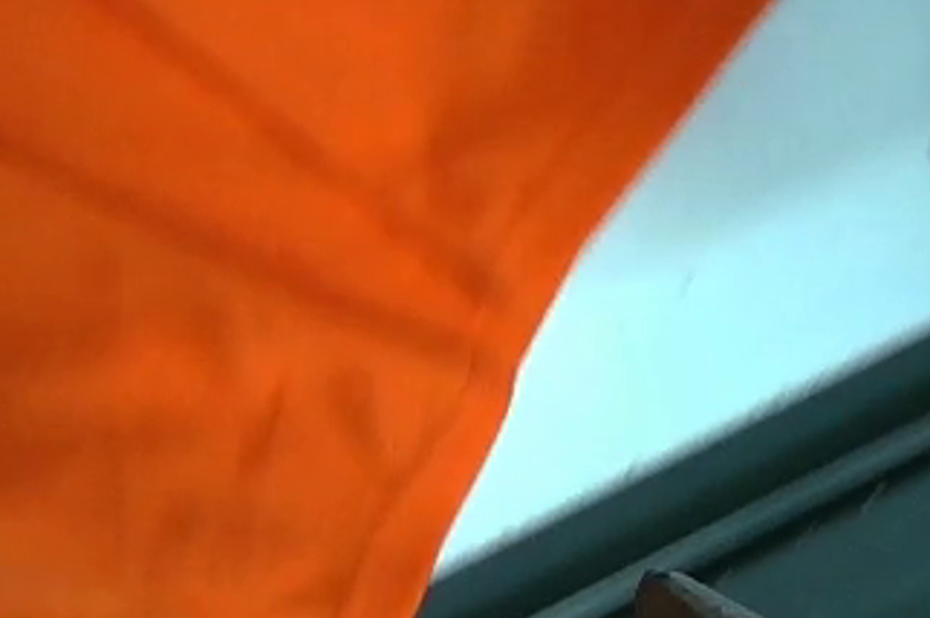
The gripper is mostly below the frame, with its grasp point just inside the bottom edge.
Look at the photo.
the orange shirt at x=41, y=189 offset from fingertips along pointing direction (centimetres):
9.9
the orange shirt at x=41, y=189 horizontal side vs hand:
left
